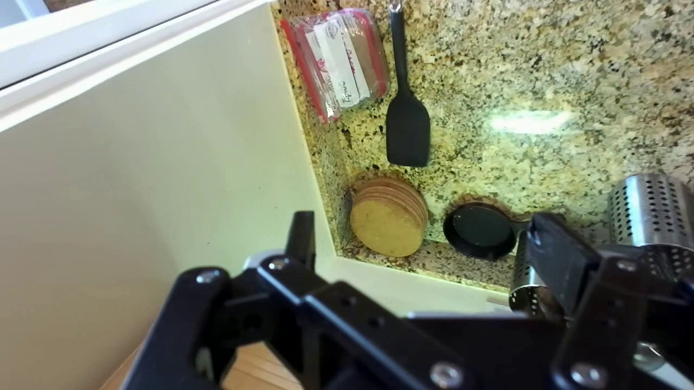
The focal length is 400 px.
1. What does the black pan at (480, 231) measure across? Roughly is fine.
16 cm
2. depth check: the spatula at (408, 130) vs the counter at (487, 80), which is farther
the spatula
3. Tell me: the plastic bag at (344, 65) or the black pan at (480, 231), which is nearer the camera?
the plastic bag
